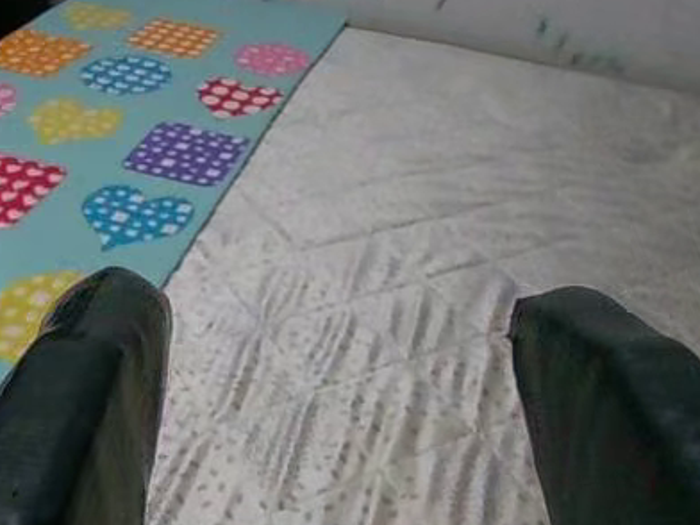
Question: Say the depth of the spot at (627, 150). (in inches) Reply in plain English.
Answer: That's 44.4 inches.

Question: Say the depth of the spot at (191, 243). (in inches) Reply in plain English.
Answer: That's 31.3 inches.

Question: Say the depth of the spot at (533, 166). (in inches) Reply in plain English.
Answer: That's 41.1 inches.

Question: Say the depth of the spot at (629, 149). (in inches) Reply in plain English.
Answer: That's 44.6 inches.

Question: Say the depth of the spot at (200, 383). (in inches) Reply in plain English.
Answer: That's 25.1 inches.

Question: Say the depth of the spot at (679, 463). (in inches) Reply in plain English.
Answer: That's 2.6 inches.

